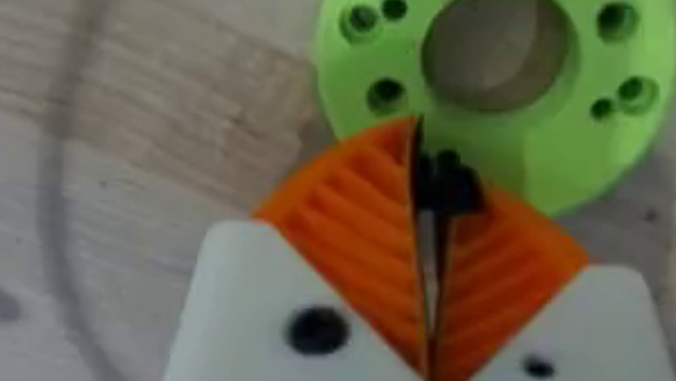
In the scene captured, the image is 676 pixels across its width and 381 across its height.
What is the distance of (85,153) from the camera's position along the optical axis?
23.0cm

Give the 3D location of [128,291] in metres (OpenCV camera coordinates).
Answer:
(-0.058, 0.028, 0.242)

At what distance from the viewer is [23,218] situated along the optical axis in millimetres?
237

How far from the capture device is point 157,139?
0.744 ft

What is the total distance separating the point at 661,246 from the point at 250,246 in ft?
0.399

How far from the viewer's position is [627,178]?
0.221m

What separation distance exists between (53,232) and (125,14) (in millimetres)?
65

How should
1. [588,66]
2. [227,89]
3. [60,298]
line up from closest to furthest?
[588,66], [227,89], [60,298]

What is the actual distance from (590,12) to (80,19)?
5.12 inches

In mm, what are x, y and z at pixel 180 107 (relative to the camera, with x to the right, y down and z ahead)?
(-41, -22, 223)

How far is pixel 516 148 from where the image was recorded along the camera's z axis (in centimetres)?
20.3

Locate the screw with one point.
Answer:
[450, 189]

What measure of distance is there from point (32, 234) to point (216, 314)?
0.102 meters

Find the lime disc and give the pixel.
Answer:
(497, 35)

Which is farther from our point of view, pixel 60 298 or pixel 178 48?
pixel 60 298

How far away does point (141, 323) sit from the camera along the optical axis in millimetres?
245

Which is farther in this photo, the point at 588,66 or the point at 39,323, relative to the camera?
the point at 39,323

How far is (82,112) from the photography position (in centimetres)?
22.6

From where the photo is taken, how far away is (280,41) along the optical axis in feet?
0.708
